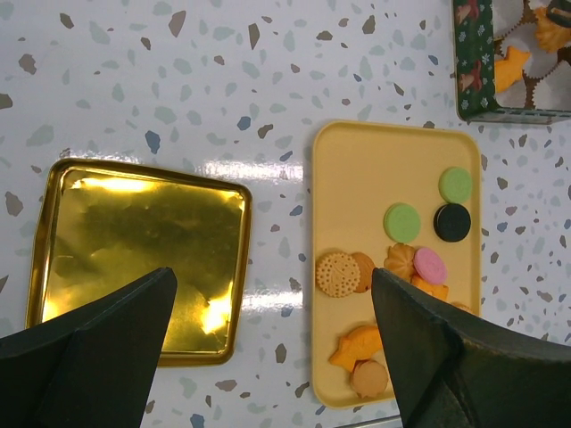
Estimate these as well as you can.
What is the lateral distance, with direction, from the gripper tips to the shiny gold tray near 118,222 in m? No need to be exact. Just the number. Count right as positive. -> -0.15
How far forward is the yellow tray near 371,167, measured from the fingertips along where the gripper points in m? No need to be exact. Just the number. -> 0.22
In this wrist-cam shot, is the yellow tray near 371,167 on the left or the right side of the fingers? -> right
how far ahead of the gripper tips is the shiny gold tray near 118,222 along its axis
I need it in m. No need to be exact. Just the number. -> 0.12
